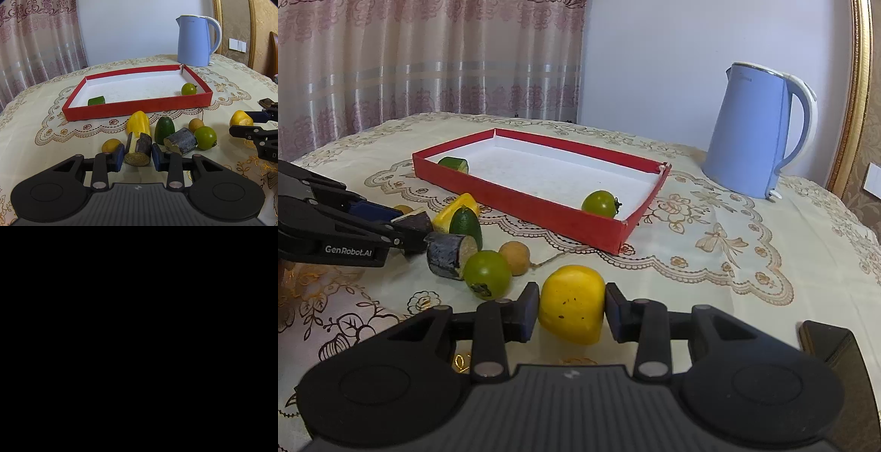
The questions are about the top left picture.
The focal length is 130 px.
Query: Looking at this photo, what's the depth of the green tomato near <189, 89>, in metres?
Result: 0.263 m.
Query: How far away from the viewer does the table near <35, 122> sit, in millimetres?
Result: 270 mm.
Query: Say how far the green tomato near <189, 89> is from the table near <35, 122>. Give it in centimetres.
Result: 39.5 cm.
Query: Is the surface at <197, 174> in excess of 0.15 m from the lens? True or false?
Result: False.
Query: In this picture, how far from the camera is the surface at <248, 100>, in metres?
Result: 0.263 m.
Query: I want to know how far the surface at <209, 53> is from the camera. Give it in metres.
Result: 0.464 m.
